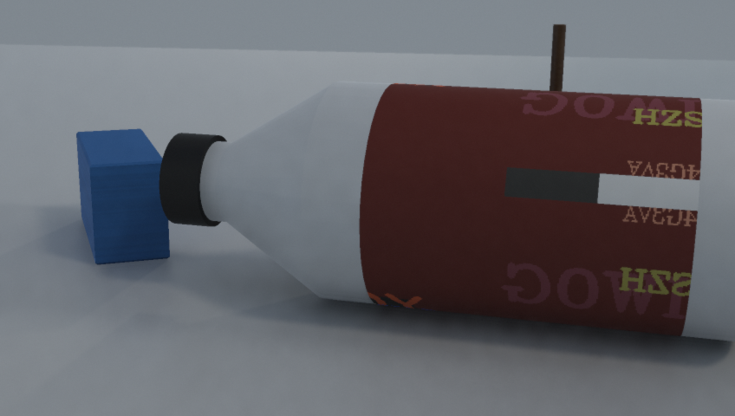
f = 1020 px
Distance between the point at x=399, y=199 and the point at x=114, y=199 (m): 0.119 metres
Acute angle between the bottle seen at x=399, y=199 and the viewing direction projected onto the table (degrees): 75 deg
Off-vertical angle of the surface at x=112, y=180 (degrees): 0 deg
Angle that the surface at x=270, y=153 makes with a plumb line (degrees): 29 deg
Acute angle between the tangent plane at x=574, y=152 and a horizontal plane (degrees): 47 deg
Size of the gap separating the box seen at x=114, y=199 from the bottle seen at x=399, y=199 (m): 0.013 metres
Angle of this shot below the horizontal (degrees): 15 deg
